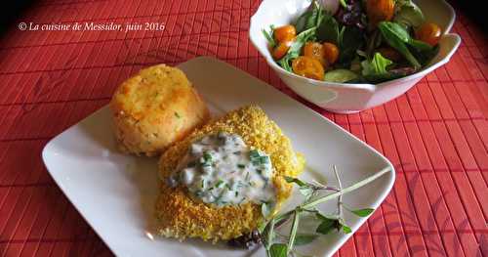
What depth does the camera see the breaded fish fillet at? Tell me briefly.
49.7cm from the camera.
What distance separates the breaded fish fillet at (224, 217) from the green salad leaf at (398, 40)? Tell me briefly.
About 22.6cm, straight-line.
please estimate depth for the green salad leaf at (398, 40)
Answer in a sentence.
It's roughly 55.4cm from the lens.
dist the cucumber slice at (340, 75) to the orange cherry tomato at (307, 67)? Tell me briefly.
Around 3.2cm, point to point.
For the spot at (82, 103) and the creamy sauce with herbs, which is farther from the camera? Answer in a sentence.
The spot at (82, 103) is more distant.
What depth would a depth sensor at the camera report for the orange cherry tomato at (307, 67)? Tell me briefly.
Estimated at 55.3cm.
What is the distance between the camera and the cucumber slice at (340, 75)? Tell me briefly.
Somewhere near 56.1cm.
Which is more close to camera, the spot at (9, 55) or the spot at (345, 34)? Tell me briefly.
the spot at (345, 34)
